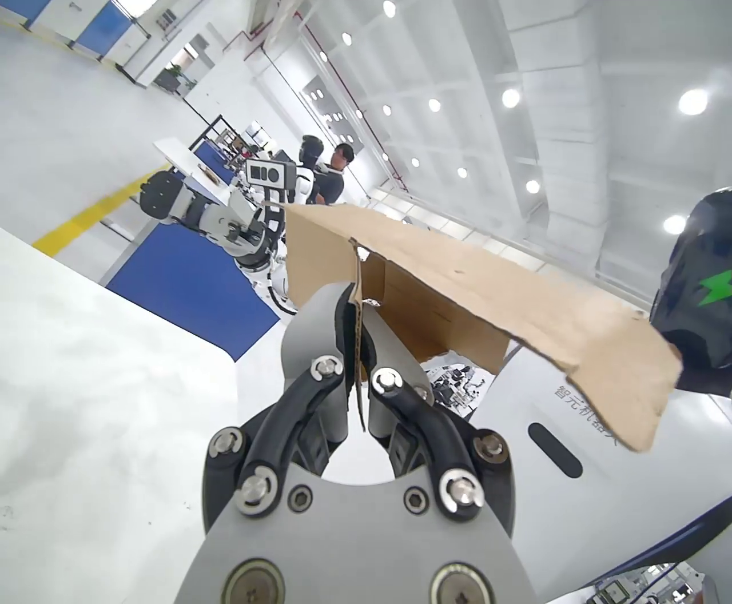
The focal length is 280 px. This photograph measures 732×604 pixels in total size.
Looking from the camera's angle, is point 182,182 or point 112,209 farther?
point 112,209

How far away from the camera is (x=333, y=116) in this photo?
6863mm

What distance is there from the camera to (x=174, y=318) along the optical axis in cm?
110.4

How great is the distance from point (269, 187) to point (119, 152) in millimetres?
3475

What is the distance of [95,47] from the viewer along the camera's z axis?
11.853 ft

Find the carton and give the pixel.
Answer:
[469, 309]

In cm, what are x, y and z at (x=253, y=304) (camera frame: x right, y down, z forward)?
(-45.3, -2.0, 119.5)

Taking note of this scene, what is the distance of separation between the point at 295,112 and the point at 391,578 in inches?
326.46

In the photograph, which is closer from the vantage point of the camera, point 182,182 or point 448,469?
point 448,469

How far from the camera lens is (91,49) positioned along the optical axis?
362.0 centimetres

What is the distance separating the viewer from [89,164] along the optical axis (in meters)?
2.009

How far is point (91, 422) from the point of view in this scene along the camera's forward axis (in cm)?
32.7

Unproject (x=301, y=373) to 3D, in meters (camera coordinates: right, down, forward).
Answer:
(-0.019, 0.022, 0.095)

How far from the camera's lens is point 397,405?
79 millimetres

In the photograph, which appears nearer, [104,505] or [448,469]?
[448,469]

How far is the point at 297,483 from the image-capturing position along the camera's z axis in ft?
0.202

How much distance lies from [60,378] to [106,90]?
5.440 metres

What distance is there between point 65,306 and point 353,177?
7.732m
